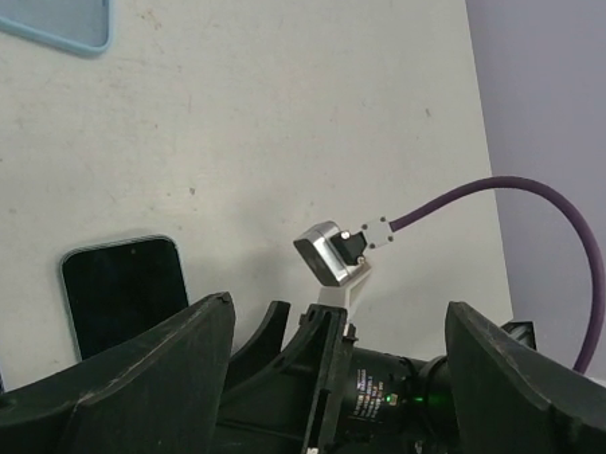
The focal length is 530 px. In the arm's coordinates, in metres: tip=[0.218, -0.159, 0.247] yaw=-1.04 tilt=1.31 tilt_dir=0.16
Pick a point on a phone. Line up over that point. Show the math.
Phone: at (122, 286)
Spot straight below the gripper: (11, 336)
Error right in the image ≈ 0.059 m
Error up in the image ≈ 0.036 m
Image right, in the arm's axes = (cos(yaw), sin(yaw)) = (cos(-1.04), sin(-1.04)) = (0.506, -0.862)
Image up, in the arm's axes = (-sin(yaw), cos(yaw)) = (0.862, 0.506)
Move = error right × image right + error up × image up = 0.059 × (0.506, -0.862) + 0.036 × (0.862, 0.506) = (0.061, -0.033) m
Target = tip + move = (0.218, -0.159) + (0.061, -0.033) = (0.279, -0.192) m
Length of the move = √(0.061² + (-0.033)²) = 0.069 m
Lined up before the move (within 0.02 m)? 0.069 ≥ 0.02, so no
